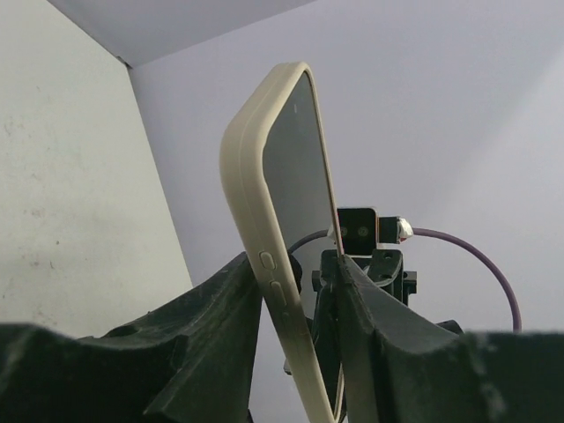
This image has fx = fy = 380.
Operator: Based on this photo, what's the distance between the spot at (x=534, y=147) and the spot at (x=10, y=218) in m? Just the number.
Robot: 0.831
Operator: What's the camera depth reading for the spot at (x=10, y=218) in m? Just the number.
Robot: 0.365
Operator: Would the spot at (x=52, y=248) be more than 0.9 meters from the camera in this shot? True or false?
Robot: false
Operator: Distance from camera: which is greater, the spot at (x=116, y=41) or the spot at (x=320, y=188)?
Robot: spot at (x=116, y=41)
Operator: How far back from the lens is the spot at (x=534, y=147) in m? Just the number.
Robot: 0.710
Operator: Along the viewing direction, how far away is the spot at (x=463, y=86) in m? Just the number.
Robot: 0.737
